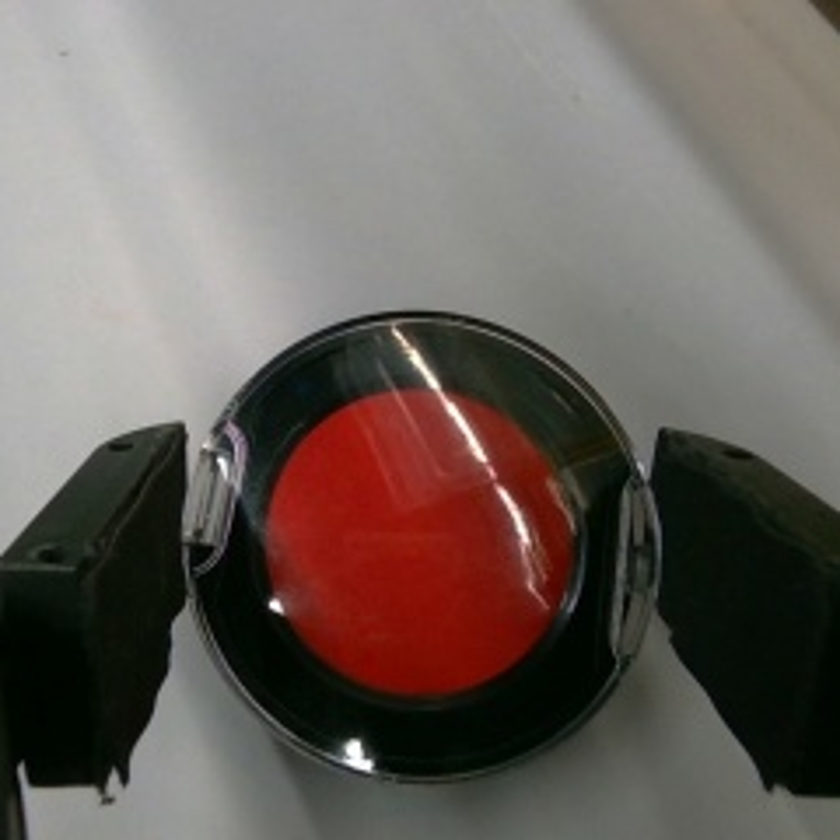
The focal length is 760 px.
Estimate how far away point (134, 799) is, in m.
0.109
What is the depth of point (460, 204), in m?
0.140
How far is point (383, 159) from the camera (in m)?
0.144
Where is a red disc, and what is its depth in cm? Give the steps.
Location: (418, 516)
Edges: (267, 542), (572, 542)
Size in pixels = 572 - 267 = 305 px
Real size ≈ 3.5 cm
Distance = focal length × real size / size in pixels = 760 × 3.5 / 305 = 8.7 cm
